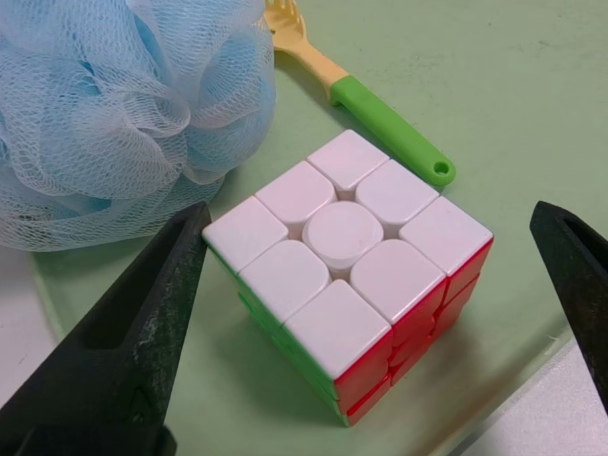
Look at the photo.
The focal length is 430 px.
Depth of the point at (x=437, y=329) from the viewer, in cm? 13.6
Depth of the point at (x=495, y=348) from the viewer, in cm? 14.6
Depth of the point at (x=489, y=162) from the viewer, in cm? 18.8
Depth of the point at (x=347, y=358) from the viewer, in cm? 9.3
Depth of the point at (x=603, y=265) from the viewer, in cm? 8.9
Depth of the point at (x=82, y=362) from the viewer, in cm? 7.2
